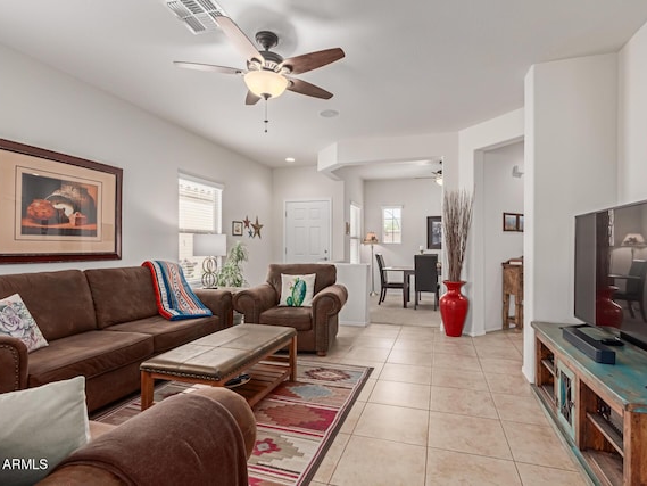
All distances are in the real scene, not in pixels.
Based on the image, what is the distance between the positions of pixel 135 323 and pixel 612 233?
11.6 feet

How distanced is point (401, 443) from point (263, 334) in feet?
4.17

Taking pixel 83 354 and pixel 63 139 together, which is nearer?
pixel 83 354

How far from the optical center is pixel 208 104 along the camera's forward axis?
3743mm

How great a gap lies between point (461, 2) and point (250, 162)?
4.52 meters

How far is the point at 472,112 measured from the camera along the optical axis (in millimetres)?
3984

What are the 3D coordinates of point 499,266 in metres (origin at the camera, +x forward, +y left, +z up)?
(4.82, -2.41, -0.33)

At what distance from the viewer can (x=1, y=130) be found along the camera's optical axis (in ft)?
8.90

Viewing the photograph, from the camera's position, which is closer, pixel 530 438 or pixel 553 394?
pixel 530 438

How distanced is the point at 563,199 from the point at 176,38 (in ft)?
10.4

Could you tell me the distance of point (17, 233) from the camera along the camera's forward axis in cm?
282

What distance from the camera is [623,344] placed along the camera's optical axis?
204 cm

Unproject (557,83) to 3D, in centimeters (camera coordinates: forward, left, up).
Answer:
(283, -189, 128)

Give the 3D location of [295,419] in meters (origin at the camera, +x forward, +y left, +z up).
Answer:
(2.36, 0.19, -1.16)

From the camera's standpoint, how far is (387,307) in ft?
21.2

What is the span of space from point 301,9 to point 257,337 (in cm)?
225

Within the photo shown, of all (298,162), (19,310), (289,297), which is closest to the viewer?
(19,310)

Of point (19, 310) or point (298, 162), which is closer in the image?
point (19, 310)

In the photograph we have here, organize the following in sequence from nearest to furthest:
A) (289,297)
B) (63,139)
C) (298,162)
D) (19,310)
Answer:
(19,310) → (63,139) → (289,297) → (298,162)

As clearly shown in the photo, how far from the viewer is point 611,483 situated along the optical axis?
158 cm

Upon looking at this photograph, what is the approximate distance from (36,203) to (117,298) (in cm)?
99

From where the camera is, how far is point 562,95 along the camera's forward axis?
281 centimetres

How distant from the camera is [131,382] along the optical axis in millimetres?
2636
